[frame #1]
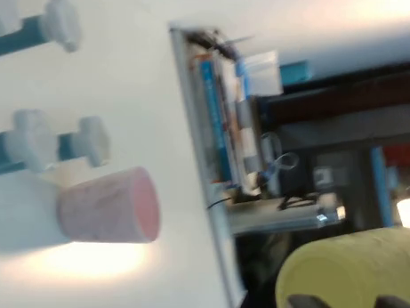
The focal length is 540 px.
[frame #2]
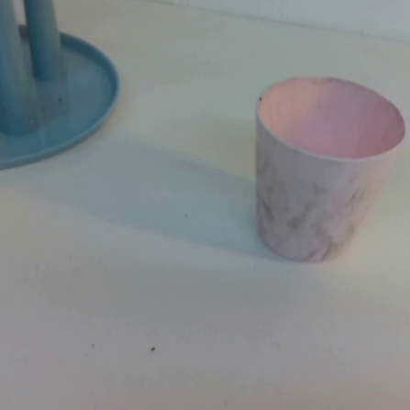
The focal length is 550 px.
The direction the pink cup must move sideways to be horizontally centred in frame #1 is right.
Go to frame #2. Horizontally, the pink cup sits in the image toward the right.
